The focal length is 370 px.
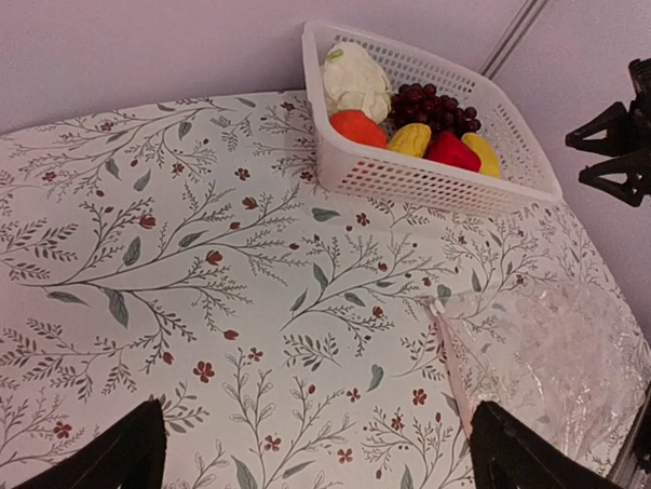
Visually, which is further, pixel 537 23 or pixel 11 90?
pixel 537 23

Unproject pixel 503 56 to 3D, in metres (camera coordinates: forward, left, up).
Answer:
(0.683, -0.400, 0.416)

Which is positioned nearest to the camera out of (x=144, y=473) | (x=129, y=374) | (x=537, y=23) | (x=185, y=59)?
(x=144, y=473)

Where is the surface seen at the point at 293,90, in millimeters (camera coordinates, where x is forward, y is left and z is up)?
(523, 48, 233)

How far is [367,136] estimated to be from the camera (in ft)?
1.267

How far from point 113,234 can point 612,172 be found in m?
0.473

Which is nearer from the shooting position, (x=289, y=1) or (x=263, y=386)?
(x=263, y=386)

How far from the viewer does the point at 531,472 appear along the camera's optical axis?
6.4cm

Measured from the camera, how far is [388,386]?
31.8cm

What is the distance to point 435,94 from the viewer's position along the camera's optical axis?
50.9 centimetres

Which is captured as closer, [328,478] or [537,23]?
[328,478]

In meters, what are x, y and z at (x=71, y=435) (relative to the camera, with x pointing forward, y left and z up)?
(0.206, 0.190, -0.145)

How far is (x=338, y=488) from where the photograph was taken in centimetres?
25.6

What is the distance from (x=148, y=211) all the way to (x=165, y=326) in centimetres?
11.7

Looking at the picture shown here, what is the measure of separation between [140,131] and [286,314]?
265 millimetres

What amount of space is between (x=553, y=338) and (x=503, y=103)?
36.6 cm

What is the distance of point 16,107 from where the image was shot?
0.293 m

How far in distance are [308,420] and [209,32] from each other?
0.423 meters

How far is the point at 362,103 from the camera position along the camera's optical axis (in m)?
0.425

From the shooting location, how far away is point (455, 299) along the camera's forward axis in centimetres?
39.9

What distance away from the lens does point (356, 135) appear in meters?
0.380

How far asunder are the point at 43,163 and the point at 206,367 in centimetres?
27.8

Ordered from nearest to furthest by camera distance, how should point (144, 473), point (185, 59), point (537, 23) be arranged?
1. point (144, 473)
2. point (185, 59)
3. point (537, 23)
